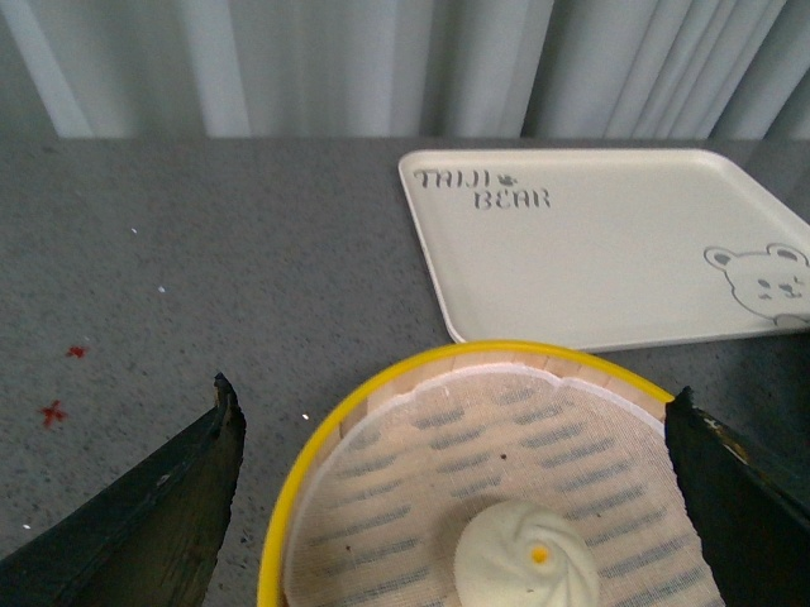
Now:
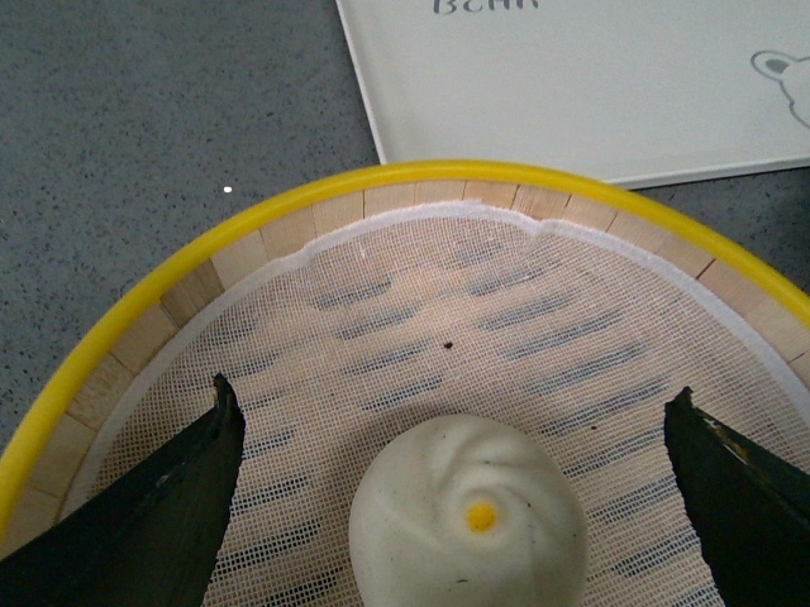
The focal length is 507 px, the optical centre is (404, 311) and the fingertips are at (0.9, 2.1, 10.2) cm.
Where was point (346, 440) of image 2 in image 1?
[443, 515]
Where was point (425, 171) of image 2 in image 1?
[491, 346]
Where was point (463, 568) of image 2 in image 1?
[531, 584]
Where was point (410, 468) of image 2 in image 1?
[494, 528]
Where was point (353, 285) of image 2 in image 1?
[441, 413]
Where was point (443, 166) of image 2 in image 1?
[501, 344]
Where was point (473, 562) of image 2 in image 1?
[536, 580]
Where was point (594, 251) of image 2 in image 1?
[596, 399]
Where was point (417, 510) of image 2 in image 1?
[501, 551]
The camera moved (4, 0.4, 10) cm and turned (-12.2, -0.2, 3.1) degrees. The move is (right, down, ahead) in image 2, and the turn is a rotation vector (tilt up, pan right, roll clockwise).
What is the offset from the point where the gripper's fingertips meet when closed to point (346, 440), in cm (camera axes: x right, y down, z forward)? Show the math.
In image 1: (443, 515)
Lens distortion: small
With the camera's turn undone = (443, 515) rotated by (12.2, 0.2, -3.1) degrees = (450, 396)
Parallax in x = 450 - 346 = 104 px
Pixels from centre = 450 - 404 = 46 px
Depth = (focal length * move right - pixels from centre * move ahead) / parallax = (507 * 4 - 46 * 10) / 104 = (2028 - 460) / 104 = 1568 / 104 = 15.1 cm
Right of the camera = (x - centre x) * depth / focal length = (346 - 404) * 15.1 / 507 = -1.7 cm
Down from the camera = (y - centre y) * depth / focal length = (440 - 311) * 15.1 / 507 = 3.8 cm
Offset = (right, down, depth) - fingertips = (-1.7, 3.8, 15.1) - (0.9, 2.1, 10.2) = (-2.6, 1.7, 4.9) cm
Between the fingers? no
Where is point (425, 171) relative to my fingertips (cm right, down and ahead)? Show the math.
In image 1: (491, 346)
Lens distortion: small
With the camera's turn undone = (491, 346) rotated by (12.2, 0.2, -3.1) degrees = (492, 233)
Parallax in x = 492 - 425 = 67 px
Pixels from centre = 492 - 404 = 88 px
Depth = (focal length * move right - pixels from centre * move ahead) / parallax = (507 * 4 - 88 * 10) / 67 = (2028 - 880) / 67 = 1148 / 67 = 17.1 cm
Right of the camera = (x - centre x) * depth / focal length = (425 - 404) * 17.1 / 507 = 0.7 cm
Down from the camera = (y - centre y) * depth / focal length = (171 - 311) * 17.1 / 507 = -4.7 cm
Offset = (right, down, depth) - fingertips = (0.7, -4.7, 17.1) - (0.9, 2.1, 10.2) = (-0.2, -6.8, 6.9) cm
Between the fingers? no
